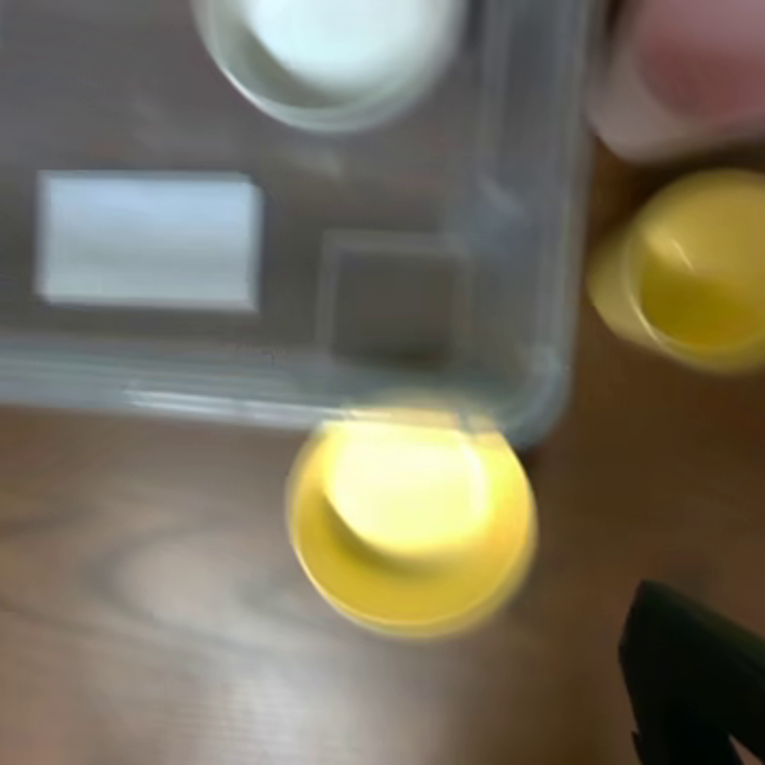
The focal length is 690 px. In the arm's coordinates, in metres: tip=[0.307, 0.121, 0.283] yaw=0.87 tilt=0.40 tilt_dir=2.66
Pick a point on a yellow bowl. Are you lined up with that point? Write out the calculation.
Yellow bowl: pixel (409, 591)
Spot straight below the gripper: (334, 424)
Gap right in the picture ≈ 0.042 m
Gap up in the picture ≈ -0.089 m
Picture right, in the arm's axes = (cos(yaw), sin(yaw)) = (cos(0.87), sin(0.87)) = (0.645, 0.764)
Picture up, in the arm's axes = (-sin(yaw), cos(yaw)) = (-0.764, 0.645)
Move = gap right · picture right + gap up · picture up = 0.042 · (0.645, 0.764) + (-0.089) · (-0.764, 0.645) = (0.095, -0.025) m
Target = tip + move = (0.307, 0.121) + (0.095, -0.025) = (0.402, 0.096) m
Distance to move = √(0.095² + (-0.025)²) = 0.098 m
Lined up (within 0.02 m)? 0.098 ≥ 0.02, so no
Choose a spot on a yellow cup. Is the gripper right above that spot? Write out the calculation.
Yellow cup: pixel (706, 275)
Spot straight below the gripper: (334, 424)
Gap right in the picture ≈ 0.180 m
Gap up in the picture ≈ 0.078 m
Picture right, in the arm's axes = (cos(yaw), sin(yaw)) = (cos(0.87), sin(0.87)) = (0.645, 0.764)
Picture up, in the arm's axes = (-sin(yaw), cos(yaw)) = (-0.764, 0.645)
Move = gap right · picture right + gap up · picture up = 0.180 · (0.645, 0.764) + 0.078 · (-0.764, 0.645) = (0.057, 0.188) m
Target = tip + move = (0.307, 0.121) + (0.057, 0.188) = (0.364, 0.309) m
Distance to move = √(0.057² + 0.188²) = 0.196 m
Lined up (within 0.02 m)? 0.196 ≥ 0.02, so no
